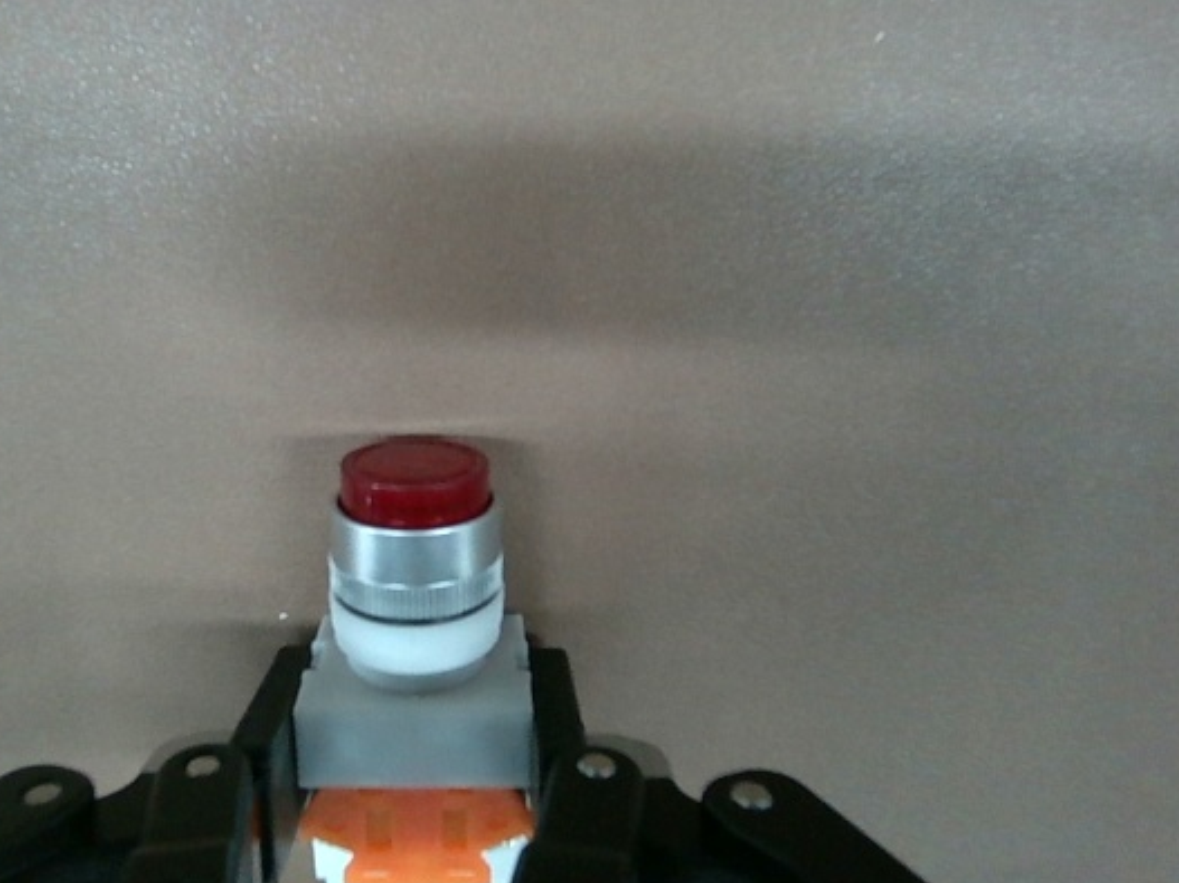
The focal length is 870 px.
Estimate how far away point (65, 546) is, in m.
0.153
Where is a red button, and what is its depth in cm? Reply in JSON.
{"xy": [410, 481], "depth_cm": 12.8}
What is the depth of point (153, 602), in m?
0.156
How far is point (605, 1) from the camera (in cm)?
13.2
